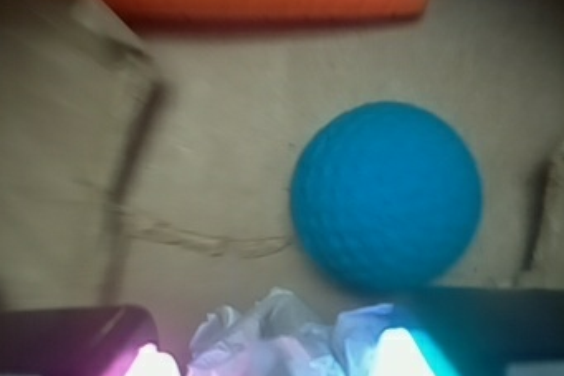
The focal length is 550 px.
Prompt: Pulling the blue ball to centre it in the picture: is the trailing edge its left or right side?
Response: right

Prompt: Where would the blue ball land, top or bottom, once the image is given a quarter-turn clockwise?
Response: bottom

